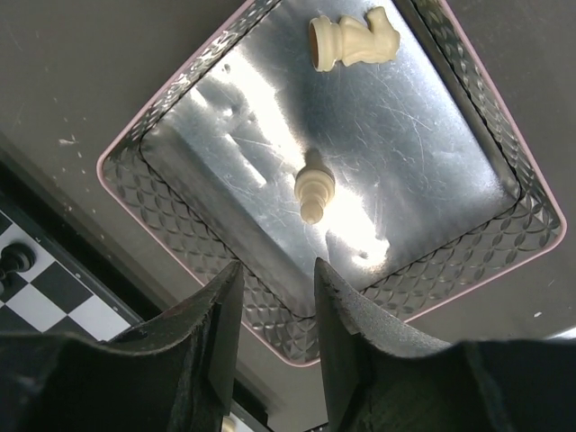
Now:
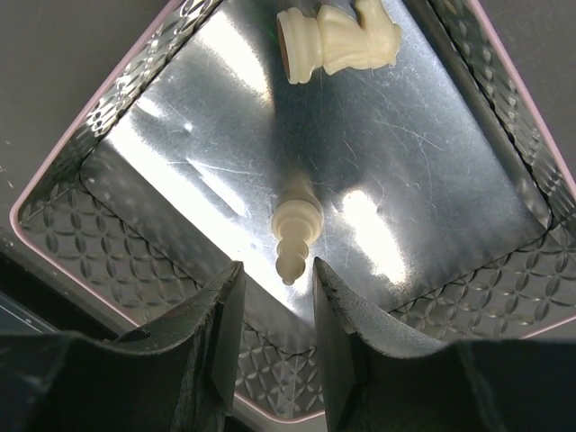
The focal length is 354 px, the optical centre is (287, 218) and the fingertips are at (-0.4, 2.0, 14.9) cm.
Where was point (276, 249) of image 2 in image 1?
[299, 204]
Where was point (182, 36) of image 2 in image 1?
[236, 36]
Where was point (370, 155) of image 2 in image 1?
[375, 133]
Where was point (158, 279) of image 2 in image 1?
[197, 236]
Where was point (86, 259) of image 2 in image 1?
[145, 209]
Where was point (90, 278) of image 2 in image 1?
[148, 223]
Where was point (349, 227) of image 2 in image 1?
[357, 194]
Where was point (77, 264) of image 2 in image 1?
[138, 211]
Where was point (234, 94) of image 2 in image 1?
[271, 81]
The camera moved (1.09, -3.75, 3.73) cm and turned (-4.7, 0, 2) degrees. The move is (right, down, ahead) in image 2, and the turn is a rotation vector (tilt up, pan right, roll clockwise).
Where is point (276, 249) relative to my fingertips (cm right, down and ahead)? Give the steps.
Same point in image 1: (299, 204)
Lens distortion: small
With the camera's turn undone = (299, 204) rotated by (4.7, 0, -2) degrees = (298, 174)
Shift in y = 174 - 249 = -75 px
Pixels from centre = 174 - 218 = -44 px
Depth = (focal length * move down - pixels from centre * move ahead) / shift = (354 * (-3.75) - (-44) * 3.73) / (-75) = (-1327.5 - (-164.12)) / (-75) = -1163.38 / (-75) = 15.5 cm
Right of the camera = (x - centre x) * depth / focal length = (276 - 287) * 15.5 / 354 = -0.5 cm
Down from the camera = (y - centre y) * depth / focal length = (249 - 218) * 15.5 / 354 = 1.4 cm
Offset = (right, down, depth) - fingertips = (-0.5, 1.4, 15.5) - (-0.4, 2.0, 14.9) = (-0.1, -0.6, 0.6) cm
Between the fingers? maybe
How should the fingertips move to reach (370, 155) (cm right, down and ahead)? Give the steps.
Same point in image 1: (375, 133)
Lens distortion: small
With the camera's turn undone = (375, 133) rotated by (4.7, 0, -2) degrees = (373, 98)
Shift in y = 98 - 155 = -57 px
Pixels from centre = 98 - 218 = -120 px
Depth = (focal length * move down - pixels from centre * move ahead) / shift = (354 * (-3.75) - (-120) * 3.73) / (-57) = (-1327.5 - (-447.6)) / (-57) = -879.9 / (-57) = 15.4 cm
Right of the camera = (x - centre x) * depth / focal length = (370 - 287) * 15.4 / 354 = 3.6 cm
Down from the camera = (y - centre y) * depth / focal length = (155 - 218) * 15.4 / 354 = -2.7 cm
Offset = (right, down, depth) - fingertips = (3.6, -2.7, 15.4) - (-0.4, 2.0, 14.9) = (4.0, -4.7, 0.5) cm
Between the fingers? no
